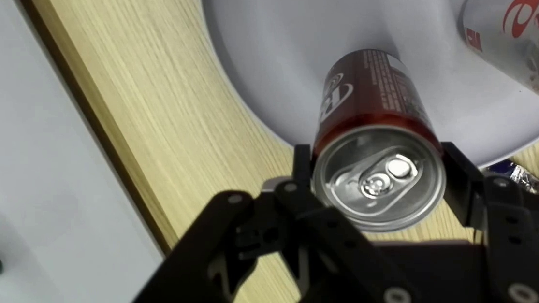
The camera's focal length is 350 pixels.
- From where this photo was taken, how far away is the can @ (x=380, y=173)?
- ~144 millimetres
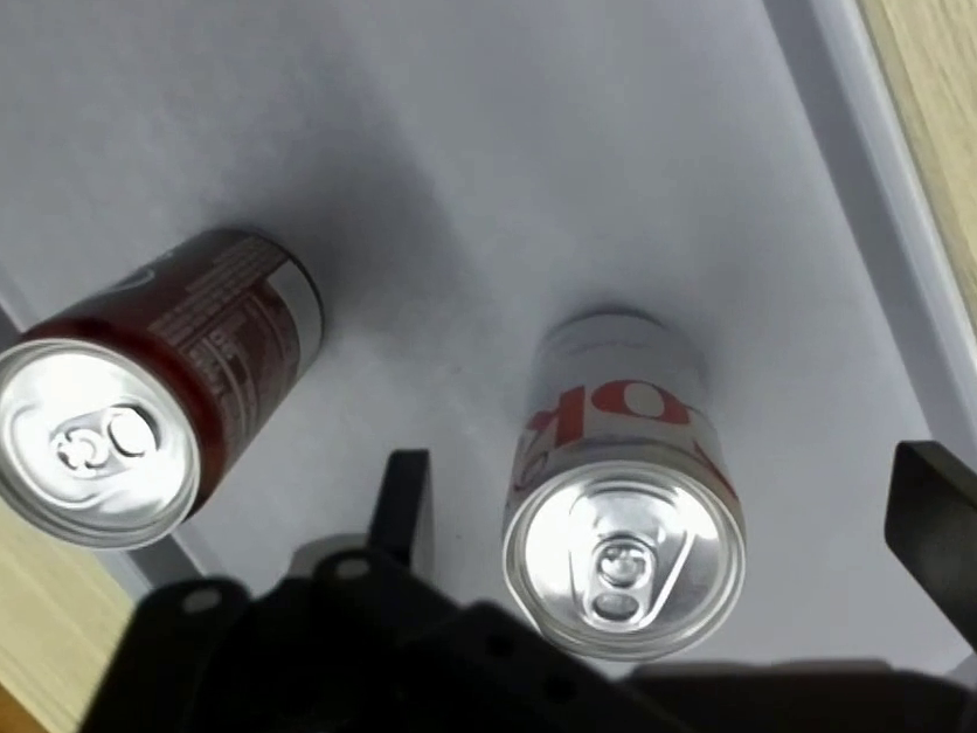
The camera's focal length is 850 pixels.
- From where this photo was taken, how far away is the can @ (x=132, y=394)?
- ~191 millimetres
